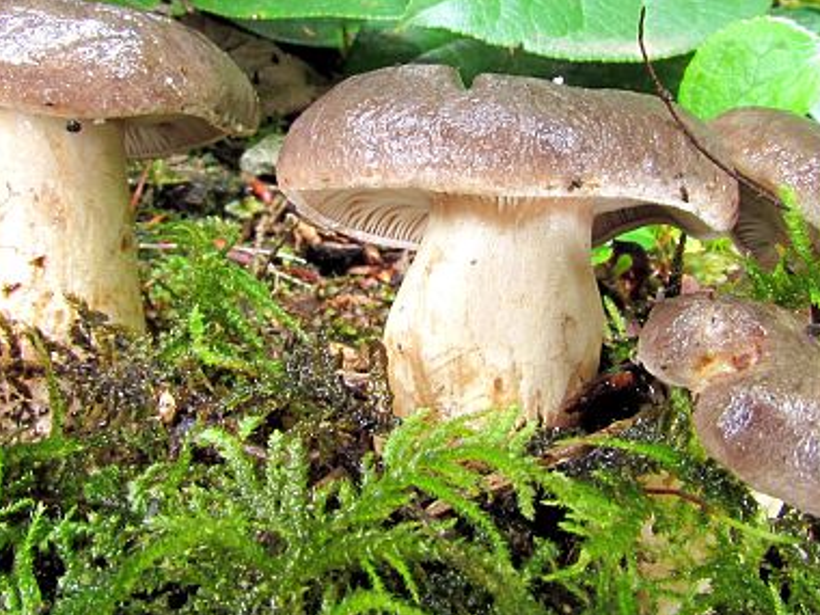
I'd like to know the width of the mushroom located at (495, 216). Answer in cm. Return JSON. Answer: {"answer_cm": 8.0}
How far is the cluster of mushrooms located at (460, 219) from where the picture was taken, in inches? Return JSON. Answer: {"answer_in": 9.0}
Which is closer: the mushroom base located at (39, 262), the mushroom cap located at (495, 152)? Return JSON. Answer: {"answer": "mushroom cap"}
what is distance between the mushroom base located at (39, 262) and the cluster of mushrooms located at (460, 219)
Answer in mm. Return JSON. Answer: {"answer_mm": 83}
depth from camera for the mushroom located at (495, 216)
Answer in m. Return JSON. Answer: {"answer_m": 0.226}
